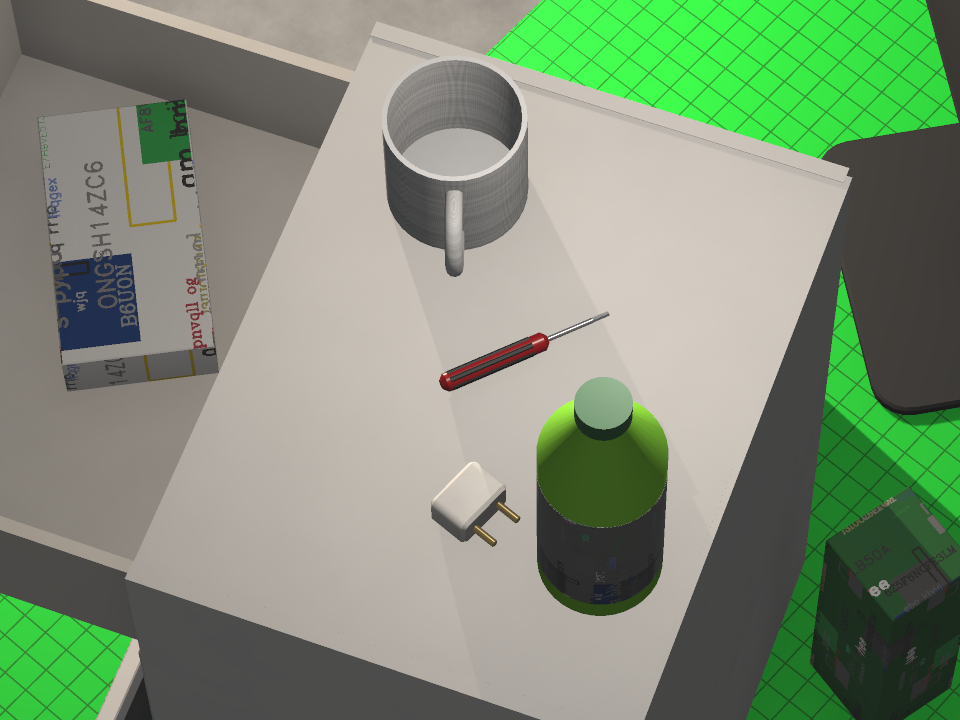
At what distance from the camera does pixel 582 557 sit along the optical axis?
2.25 metres

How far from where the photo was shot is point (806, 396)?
257.0 centimetres

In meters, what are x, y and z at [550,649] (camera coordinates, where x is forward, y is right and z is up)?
(2.303, 0.038, -0.157)

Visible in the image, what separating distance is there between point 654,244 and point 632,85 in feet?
2.20

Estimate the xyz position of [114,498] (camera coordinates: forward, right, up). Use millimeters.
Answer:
(2487, -214, -81)

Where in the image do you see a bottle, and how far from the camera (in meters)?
(601, 500), 2.192 meters

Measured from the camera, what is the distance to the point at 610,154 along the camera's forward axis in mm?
2446

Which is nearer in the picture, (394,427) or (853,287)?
(394,427)

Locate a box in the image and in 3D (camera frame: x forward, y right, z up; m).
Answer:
[126, 246], at (2.525, -0.210, 0.067)

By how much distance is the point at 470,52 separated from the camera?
2.48 m

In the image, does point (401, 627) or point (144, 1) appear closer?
point (401, 627)

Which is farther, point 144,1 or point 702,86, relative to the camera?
point 144,1

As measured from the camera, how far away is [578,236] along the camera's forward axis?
2.42 metres

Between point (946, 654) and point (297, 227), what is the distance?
608 mm

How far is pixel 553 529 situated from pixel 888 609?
0.48 m

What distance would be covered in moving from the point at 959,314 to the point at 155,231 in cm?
69.0

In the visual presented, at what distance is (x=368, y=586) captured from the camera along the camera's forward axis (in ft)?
7.62

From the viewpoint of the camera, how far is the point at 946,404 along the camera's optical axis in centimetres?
294.1

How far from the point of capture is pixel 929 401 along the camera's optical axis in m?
2.94
